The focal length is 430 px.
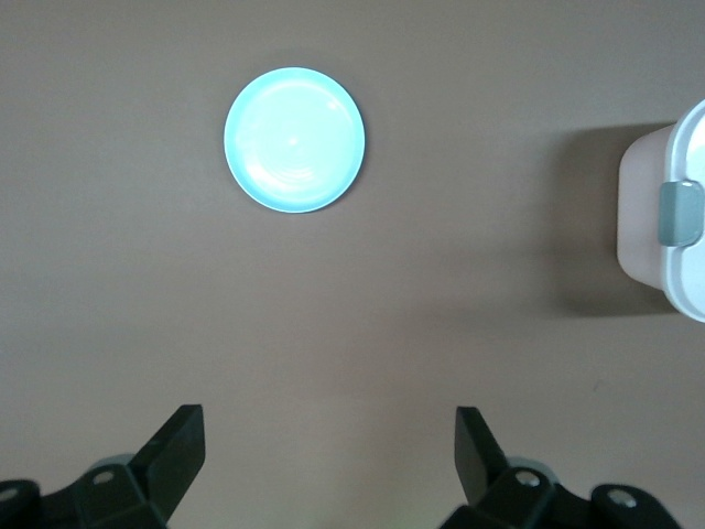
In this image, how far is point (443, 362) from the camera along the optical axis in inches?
24.10

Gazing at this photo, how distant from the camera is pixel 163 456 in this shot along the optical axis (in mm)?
119

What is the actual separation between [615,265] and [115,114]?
0.716m

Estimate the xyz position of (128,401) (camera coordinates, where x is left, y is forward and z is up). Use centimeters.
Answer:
(34.2, 63.6, -19.9)

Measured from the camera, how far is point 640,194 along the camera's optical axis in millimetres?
501

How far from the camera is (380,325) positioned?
60.7cm

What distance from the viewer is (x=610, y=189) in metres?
0.571

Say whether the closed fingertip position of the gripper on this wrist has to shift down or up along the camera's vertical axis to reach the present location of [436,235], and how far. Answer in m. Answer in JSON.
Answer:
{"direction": "up", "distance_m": 0.109}

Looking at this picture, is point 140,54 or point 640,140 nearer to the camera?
point 640,140

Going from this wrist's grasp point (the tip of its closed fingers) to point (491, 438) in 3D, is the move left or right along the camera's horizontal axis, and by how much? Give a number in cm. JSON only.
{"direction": "right", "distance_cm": 5.1}

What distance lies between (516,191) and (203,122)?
433 millimetres

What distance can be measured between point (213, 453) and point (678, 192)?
0.682 meters

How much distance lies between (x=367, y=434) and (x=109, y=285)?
1.422 feet

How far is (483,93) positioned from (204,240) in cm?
42.7

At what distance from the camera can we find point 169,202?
23.30 inches

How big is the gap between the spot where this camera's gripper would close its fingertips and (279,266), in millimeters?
451

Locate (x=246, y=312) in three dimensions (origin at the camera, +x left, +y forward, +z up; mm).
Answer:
(157, 611, -62)

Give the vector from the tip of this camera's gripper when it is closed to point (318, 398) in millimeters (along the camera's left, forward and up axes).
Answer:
(44, 461, -127)

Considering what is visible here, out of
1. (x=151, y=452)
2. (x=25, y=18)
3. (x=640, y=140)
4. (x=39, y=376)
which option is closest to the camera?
(x=151, y=452)

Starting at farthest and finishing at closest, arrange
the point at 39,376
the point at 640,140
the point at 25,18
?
the point at 39,376
the point at 25,18
the point at 640,140

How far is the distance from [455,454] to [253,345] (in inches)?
19.74

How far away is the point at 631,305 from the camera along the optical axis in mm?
592

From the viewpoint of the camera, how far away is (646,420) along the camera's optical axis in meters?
0.616

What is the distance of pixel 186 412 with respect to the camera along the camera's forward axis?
0.142 m

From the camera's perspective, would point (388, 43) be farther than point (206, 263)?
No

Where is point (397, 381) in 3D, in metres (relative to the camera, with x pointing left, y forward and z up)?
(-0.059, 0.618, -0.163)

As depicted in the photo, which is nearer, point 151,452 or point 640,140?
point 151,452
